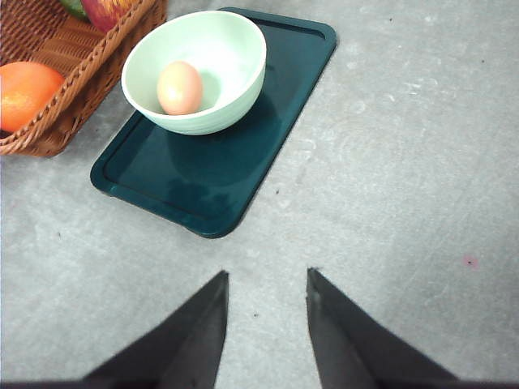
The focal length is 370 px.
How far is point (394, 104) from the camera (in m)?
0.349
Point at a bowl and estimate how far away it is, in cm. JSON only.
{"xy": [220, 57], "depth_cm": 37.6}
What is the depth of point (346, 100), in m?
0.360
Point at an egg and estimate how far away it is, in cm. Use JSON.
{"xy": [179, 88], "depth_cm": 34.0}
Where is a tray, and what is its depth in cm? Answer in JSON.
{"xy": [244, 155], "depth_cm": 34.3}
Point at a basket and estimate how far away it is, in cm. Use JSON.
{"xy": [49, 49], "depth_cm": 46.7}
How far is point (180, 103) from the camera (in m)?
0.340
